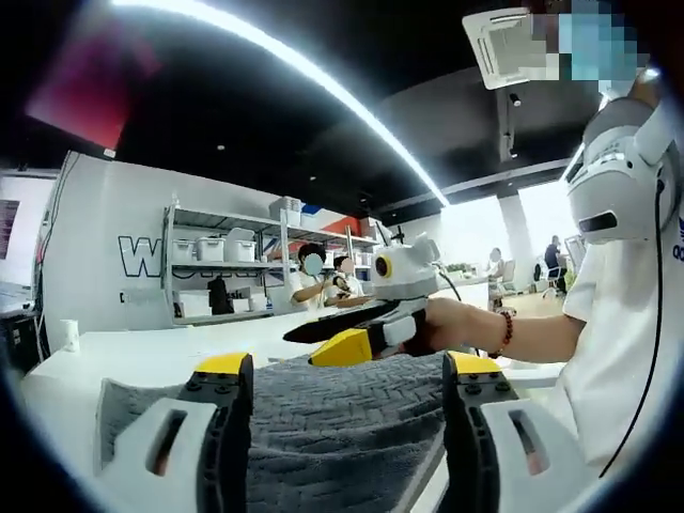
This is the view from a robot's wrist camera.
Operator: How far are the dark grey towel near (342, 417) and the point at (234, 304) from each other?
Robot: 263.5 centimetres
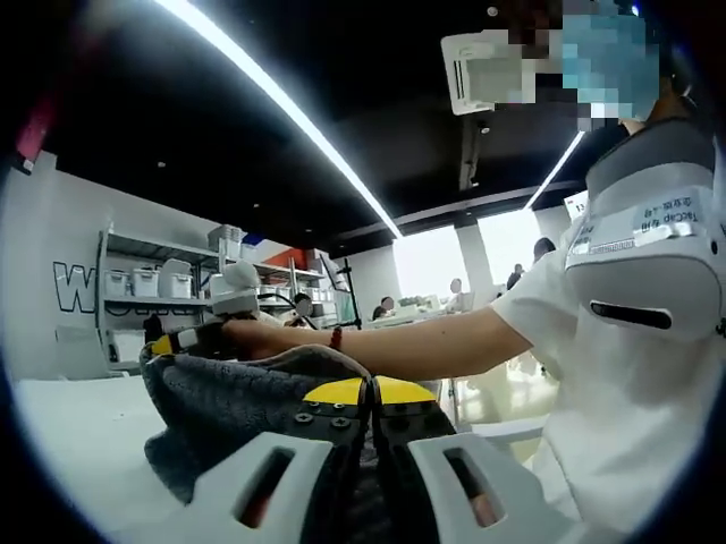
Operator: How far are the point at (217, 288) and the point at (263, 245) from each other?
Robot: 434.4 centimetres
